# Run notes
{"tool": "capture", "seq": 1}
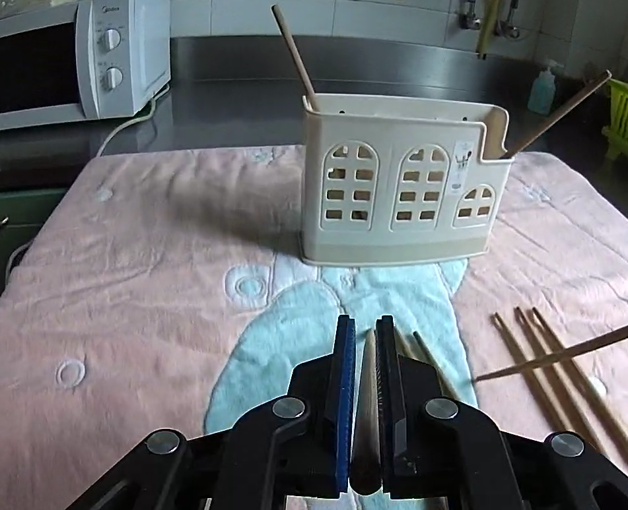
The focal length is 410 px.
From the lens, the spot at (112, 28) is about 0.594m away.
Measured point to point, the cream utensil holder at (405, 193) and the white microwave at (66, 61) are 0.699m apart.
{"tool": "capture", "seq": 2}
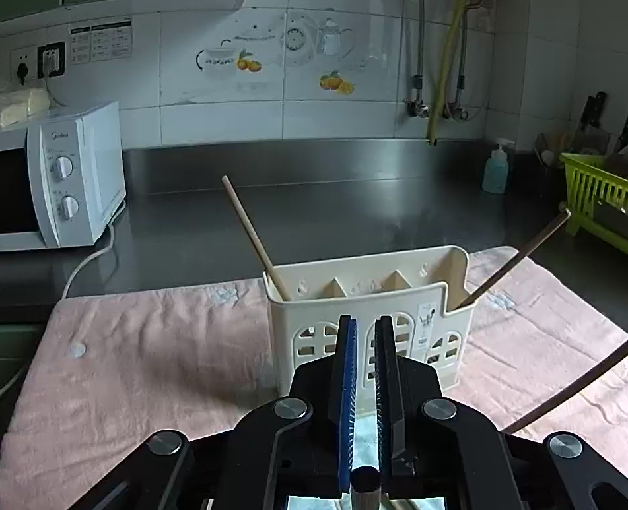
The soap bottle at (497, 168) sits 1.056m from the camera.
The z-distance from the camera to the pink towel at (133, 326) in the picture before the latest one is 0.300m.
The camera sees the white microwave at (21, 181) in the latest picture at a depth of 0.614m.
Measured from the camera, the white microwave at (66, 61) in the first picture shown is 0.613m away.
